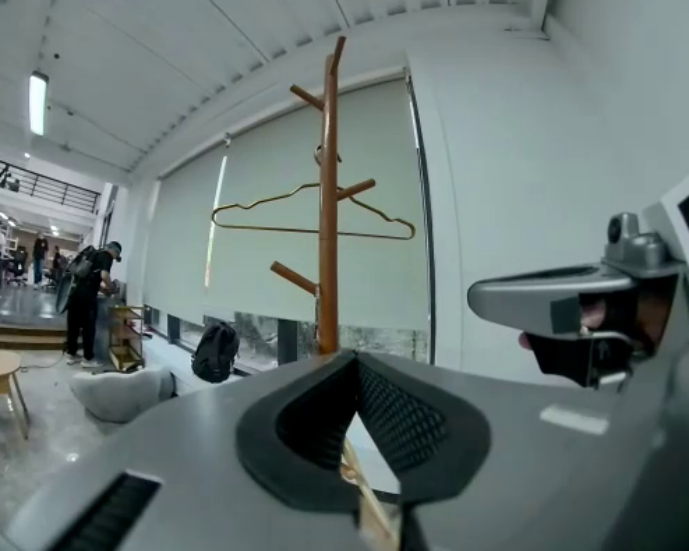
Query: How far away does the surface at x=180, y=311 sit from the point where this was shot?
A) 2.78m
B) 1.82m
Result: B)
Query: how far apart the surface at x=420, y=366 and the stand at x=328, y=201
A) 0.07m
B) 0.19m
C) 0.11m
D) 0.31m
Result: D)
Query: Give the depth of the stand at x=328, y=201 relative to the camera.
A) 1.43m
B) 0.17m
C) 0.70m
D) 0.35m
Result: D)
